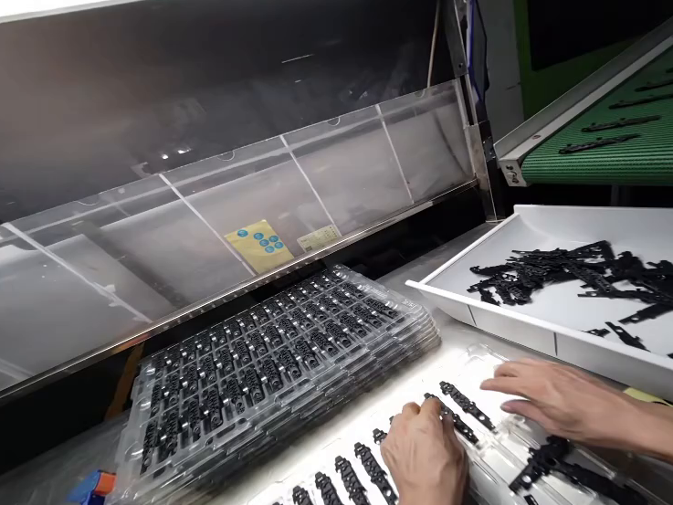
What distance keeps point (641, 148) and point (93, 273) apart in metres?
0.858

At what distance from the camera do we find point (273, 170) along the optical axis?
54.8cm

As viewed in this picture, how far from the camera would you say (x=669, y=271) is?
433 millimetres

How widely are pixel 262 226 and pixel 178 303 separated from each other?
262mm

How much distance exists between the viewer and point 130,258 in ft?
1.730

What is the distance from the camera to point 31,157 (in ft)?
1.598

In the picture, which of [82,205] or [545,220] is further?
[545,220]

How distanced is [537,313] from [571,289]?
0.090 metres

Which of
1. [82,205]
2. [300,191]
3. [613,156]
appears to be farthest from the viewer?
[300,191]

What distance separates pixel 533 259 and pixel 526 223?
0.137 meters

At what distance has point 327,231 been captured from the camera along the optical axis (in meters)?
0.643

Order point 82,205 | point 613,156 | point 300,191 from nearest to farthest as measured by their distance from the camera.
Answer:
point 613,156 < point 82,205 < point 300,191

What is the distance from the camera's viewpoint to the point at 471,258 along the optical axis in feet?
1.991

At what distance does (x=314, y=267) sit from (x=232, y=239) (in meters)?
0.433

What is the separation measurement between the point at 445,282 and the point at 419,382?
24.6 cm

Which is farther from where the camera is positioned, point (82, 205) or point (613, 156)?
point (82, 205)

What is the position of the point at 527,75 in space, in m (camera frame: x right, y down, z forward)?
(0.486, -0.595, 0.708)

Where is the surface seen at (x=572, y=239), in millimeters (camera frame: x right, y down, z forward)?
(506, -37, 583)

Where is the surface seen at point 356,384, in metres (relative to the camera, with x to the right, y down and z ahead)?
(0.032, 0.274, 0.444)

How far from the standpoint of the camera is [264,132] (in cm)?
59.9

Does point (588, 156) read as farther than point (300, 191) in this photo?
No

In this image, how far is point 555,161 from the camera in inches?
17.63

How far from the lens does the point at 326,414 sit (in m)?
0.436
